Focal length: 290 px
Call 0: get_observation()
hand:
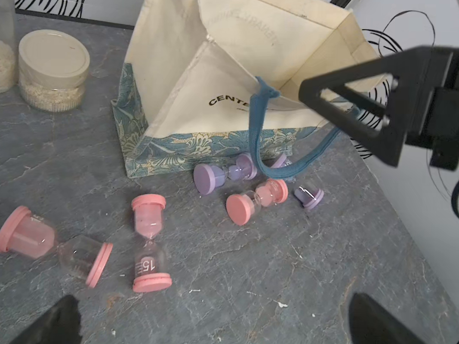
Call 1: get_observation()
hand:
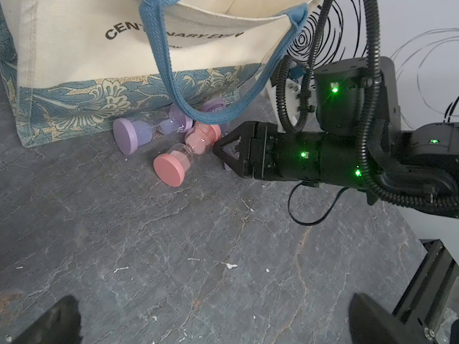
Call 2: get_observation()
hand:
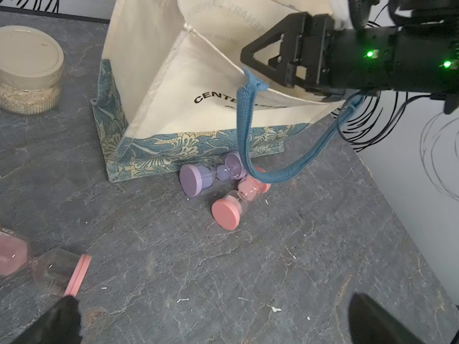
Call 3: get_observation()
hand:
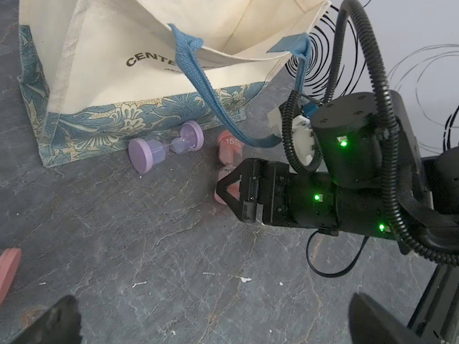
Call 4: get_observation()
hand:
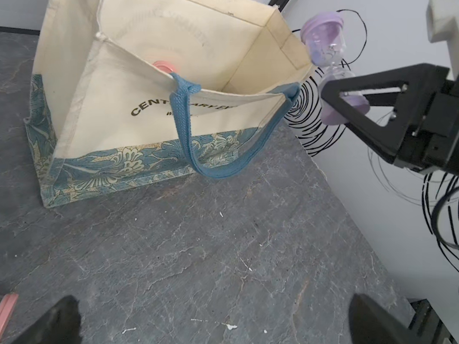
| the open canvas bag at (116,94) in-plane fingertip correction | Left 8.9 centimeters, up 0.3 centimeters. |
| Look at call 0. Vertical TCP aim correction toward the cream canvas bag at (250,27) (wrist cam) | Up. |
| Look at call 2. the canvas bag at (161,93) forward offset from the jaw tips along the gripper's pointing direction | 20.7 centimeters. |
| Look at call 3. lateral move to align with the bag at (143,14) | Left 5.7 centimeters. |
